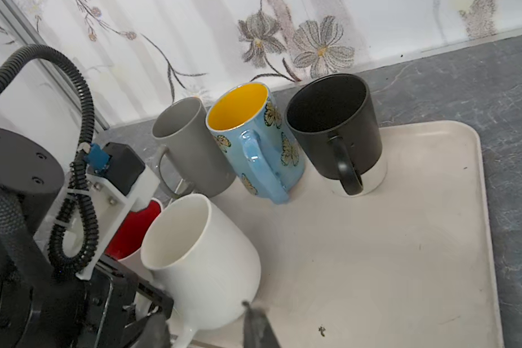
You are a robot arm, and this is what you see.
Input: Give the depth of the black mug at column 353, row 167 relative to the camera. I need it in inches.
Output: about 13.7 in
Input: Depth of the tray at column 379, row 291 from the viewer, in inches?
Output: about 13.0 in
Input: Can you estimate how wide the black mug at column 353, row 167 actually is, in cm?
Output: about 7.5 cm
